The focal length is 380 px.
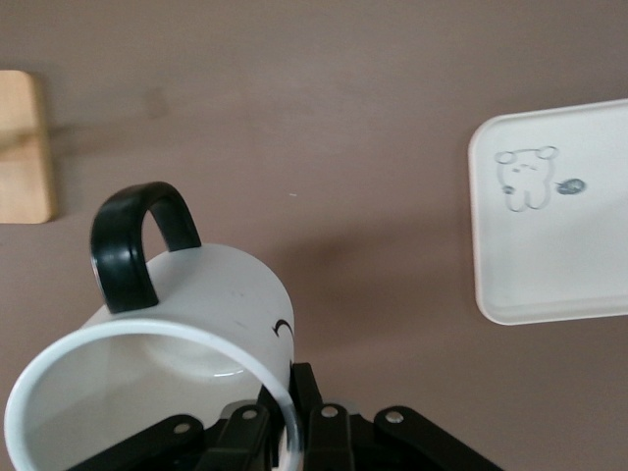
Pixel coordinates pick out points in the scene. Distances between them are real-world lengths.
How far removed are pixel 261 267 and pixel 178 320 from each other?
0.204ft

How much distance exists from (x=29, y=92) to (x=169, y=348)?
36.9 cm

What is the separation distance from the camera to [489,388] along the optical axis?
43.5 cm

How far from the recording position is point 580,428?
0.438 metres

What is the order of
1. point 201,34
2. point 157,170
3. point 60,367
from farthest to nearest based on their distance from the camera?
point 157,170 → point 201,34 → point 60,367

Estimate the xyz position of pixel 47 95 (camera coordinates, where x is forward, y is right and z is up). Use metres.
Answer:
(0.404, -0.289, 0.155)

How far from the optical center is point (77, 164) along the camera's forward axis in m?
0.416

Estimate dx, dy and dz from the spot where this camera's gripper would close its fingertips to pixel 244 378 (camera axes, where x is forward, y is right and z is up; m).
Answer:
(0.033, -0.027, -0.010)

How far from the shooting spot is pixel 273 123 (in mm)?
394

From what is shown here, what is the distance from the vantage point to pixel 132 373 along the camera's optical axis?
17.4 cm

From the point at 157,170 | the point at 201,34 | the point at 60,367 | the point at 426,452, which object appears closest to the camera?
the point at 426,452

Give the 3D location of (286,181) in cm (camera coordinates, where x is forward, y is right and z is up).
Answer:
(40.5, -3.3, 6.2)

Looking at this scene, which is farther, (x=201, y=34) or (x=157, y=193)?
(x=201, y=34)

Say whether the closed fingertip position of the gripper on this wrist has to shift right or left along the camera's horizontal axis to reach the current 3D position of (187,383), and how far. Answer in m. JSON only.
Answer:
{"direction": "left", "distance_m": 0.055}

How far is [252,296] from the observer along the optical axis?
0.146 meters

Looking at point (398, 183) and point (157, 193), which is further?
point (398, 183)

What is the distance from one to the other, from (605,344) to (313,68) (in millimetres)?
435

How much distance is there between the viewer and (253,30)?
1.244 ft

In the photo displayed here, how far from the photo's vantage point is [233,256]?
168 mm

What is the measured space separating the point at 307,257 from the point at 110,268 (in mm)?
310

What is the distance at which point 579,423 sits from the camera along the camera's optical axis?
43.7cm

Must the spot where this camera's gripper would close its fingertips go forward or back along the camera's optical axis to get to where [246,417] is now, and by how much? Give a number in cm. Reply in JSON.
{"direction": "back", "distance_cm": 4.9}

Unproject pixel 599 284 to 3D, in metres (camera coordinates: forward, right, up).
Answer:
(0.404, 0.302, -0.048)

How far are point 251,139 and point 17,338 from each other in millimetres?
378

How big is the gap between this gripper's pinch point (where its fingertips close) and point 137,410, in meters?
0.071

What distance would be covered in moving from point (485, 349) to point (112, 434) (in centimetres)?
38.8

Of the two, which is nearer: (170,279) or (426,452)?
(426,452)
